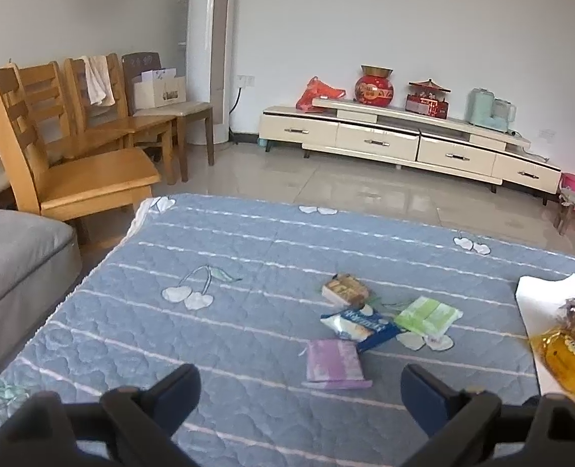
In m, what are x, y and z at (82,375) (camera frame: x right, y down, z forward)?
(-0.183, 0.119, 0.281)

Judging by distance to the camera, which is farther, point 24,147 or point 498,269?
point 24,147

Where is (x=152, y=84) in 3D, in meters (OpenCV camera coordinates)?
(-0.746, -0.853, 1.911)

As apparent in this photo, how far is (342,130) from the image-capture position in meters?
2.494

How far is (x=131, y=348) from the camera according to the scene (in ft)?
1.037

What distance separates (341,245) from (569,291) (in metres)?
0.331

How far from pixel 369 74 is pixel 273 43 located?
71.0 centimetres

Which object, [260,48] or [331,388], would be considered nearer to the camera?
[331,388]

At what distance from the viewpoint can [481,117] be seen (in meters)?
2.282

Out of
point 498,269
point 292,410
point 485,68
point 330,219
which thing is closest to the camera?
point 292,410

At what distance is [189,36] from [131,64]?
59.6 cm

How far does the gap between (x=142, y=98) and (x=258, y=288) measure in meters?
1.927

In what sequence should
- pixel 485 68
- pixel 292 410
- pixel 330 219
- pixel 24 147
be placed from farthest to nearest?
pixel 485 68, pixel 24 147, pixel 330 219, pixel 292 410

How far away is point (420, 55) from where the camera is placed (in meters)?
2.276

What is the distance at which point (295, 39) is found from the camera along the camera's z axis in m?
2.433

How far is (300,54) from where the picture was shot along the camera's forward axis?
248.1cm

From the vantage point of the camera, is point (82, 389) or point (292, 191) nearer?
point (82, 389)

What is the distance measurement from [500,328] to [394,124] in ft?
7.563

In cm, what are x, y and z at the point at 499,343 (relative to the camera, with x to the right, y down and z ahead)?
(22.8, 11.1, 34.8)

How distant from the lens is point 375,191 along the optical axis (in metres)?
2.193

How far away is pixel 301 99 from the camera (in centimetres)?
262.6

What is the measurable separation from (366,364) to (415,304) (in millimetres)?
115

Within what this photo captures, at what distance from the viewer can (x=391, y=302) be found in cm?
40.9
